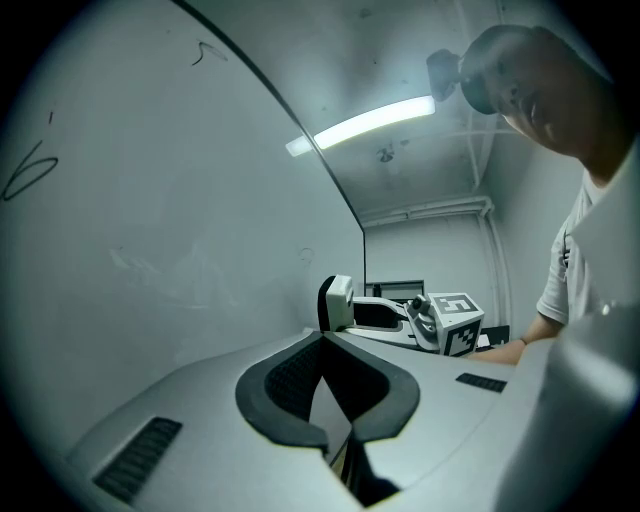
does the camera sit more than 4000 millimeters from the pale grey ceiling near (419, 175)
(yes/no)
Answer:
no
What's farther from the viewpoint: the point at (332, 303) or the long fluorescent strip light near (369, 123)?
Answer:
the long fluorescent strip light near (369, 123)
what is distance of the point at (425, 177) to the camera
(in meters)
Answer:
2.150 meters
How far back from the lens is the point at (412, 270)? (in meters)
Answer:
2.227 meters
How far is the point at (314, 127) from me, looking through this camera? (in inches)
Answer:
71.9 inches
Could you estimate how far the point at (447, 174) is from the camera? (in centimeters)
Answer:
195.7 centimeters
